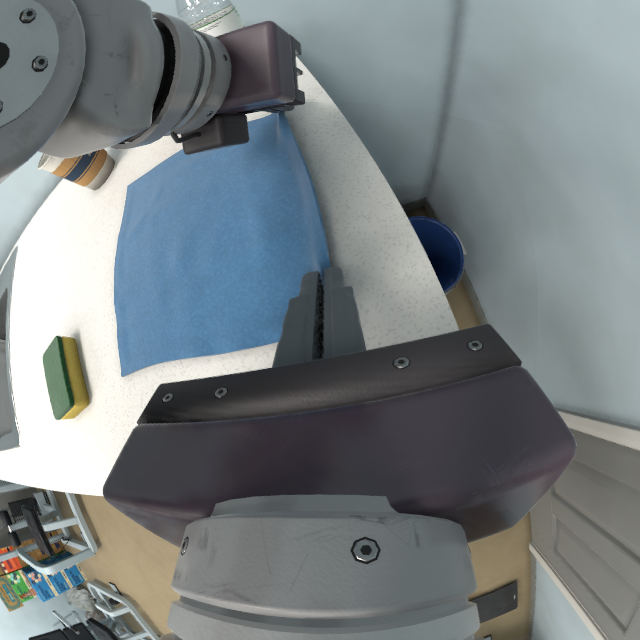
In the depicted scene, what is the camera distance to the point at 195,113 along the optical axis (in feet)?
0.33

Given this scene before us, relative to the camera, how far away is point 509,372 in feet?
0.17

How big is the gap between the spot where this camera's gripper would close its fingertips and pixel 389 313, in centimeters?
5.0

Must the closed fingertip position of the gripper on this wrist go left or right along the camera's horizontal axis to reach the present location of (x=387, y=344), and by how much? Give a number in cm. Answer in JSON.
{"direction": "right", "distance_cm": 4.4}

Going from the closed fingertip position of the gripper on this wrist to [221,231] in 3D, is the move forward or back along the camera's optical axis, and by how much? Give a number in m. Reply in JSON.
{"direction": "forward", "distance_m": 0.046}

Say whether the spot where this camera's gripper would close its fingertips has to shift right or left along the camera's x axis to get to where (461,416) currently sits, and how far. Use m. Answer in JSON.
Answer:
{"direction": "right", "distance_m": 0.024}

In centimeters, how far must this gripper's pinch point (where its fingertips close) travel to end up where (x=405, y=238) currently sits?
7.4

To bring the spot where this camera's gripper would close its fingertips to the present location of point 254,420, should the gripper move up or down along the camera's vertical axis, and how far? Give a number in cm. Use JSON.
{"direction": "down", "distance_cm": 4.7}

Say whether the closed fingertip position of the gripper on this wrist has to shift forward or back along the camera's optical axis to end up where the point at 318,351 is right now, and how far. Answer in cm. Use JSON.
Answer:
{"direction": "back", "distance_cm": 7.4}

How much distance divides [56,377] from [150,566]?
2.09m

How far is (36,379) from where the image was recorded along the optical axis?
290mm

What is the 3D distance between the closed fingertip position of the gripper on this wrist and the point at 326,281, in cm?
2.7

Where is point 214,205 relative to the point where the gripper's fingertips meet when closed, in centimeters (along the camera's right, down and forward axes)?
(-10.5, -8.7, 5.4)

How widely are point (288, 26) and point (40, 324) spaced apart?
674 millimetres

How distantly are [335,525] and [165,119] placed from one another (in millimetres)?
139

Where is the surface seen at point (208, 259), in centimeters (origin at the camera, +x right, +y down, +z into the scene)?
(-9.8, -5.3, 22.8)

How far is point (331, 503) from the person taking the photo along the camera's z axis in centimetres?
3.7

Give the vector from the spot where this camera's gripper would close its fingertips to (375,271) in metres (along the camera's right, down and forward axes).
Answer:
(0.037, -0.013, 0.016)

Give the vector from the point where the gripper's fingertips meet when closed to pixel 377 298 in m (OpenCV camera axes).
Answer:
(0.038, 0.007, 0.013)

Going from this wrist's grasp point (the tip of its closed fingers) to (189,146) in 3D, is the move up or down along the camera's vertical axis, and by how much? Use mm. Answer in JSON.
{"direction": "up", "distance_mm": 83}
